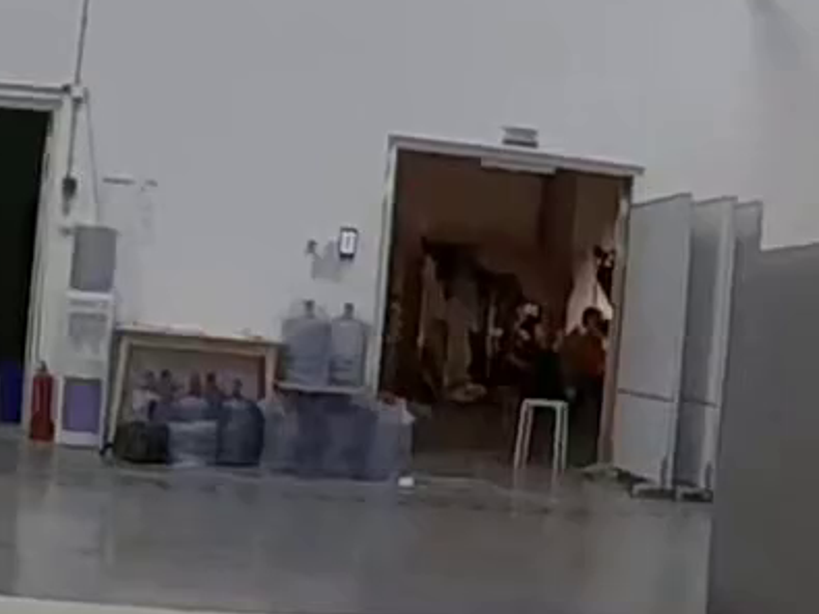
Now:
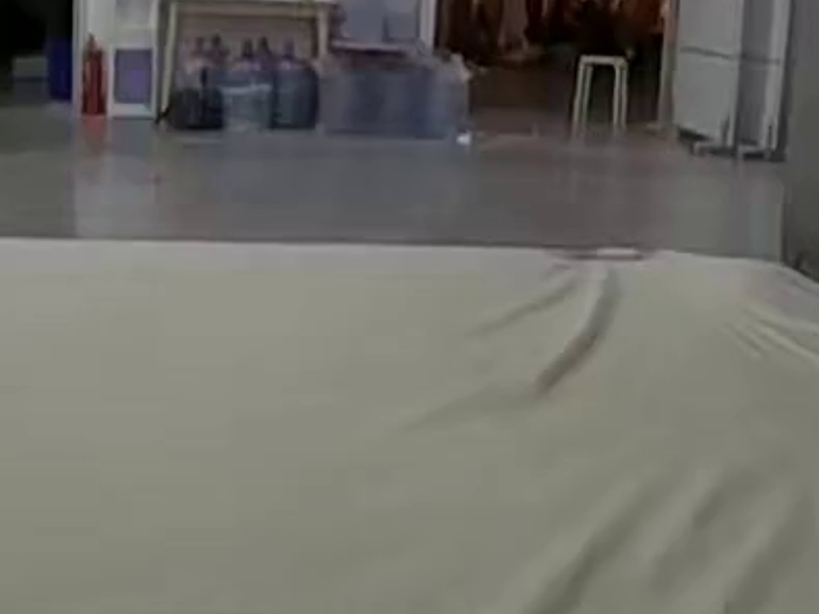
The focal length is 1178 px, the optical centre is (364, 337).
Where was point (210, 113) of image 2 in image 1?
[156, 446]
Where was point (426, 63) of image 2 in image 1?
[369, 405]
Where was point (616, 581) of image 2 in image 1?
out of view
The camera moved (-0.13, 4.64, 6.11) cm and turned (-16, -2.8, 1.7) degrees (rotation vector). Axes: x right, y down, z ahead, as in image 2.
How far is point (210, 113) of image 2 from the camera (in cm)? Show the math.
Match in image 1: (156, 446)
Lens distortion: small
Corrected for the turn = (156, 446) rotated by (16, 2.8, -1.7) degrees = (211, 120)
Parallax in y = 120 − 113 = 7 px, too small to triangulate
Estimated depth ≈ 640.1 cm
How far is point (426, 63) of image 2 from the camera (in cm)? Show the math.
Match in image 1: (369, 405)
Lens distortion: small
Corrected for the turn = (369, 405) rotated by (16, 2.8, -1.7) degrees = (425, 70)
Parallax in y = 70 − 63 = 7 px, too small to triangulate
Estimated depth ≈ 638.5 cm
